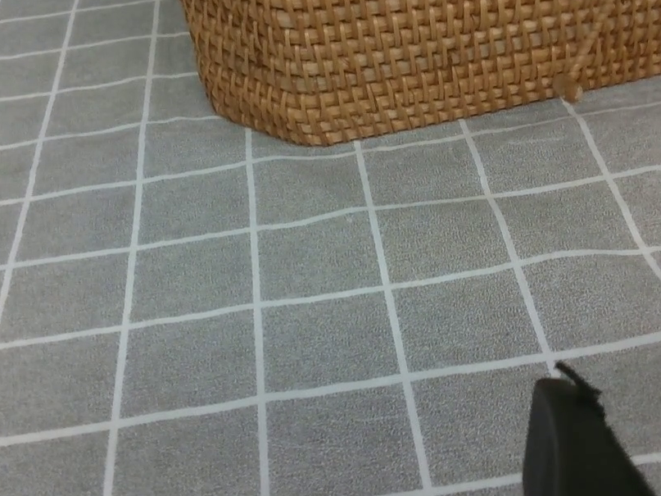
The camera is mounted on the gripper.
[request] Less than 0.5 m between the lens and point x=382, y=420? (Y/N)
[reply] Y
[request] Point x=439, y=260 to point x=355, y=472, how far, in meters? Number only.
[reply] 0.089
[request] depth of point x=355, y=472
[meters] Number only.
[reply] 0.220
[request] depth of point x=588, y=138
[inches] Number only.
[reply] 12.4
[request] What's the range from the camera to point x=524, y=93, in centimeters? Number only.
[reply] 33.0
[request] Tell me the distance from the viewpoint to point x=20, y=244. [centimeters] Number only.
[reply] 30.2
